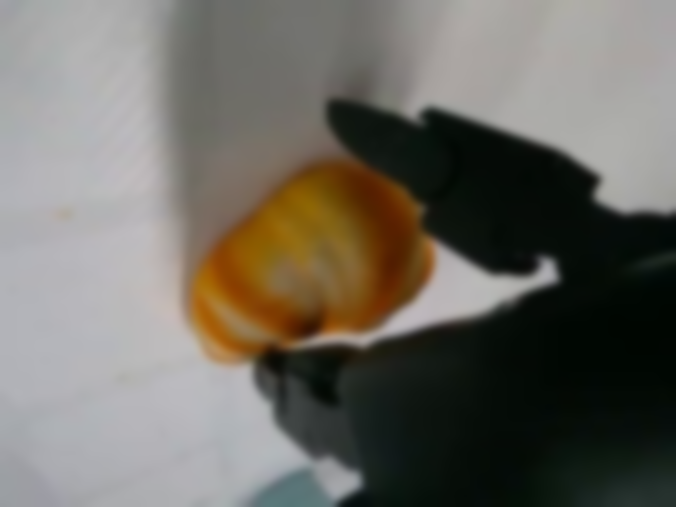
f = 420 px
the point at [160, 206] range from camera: 0.15 metres
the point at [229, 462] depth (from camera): 0.31 metres
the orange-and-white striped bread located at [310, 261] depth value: 0.15 metres
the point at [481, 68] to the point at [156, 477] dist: 0.30 metres
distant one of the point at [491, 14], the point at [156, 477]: the point at [156, 477]
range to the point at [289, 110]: 0.15 metres
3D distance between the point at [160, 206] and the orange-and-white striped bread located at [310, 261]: 0.06 metres
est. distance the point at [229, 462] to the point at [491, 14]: 0.32 metres
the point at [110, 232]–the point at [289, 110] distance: 0.08 metres
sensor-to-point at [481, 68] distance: 0.18 metres
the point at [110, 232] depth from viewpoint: 0.14 metres
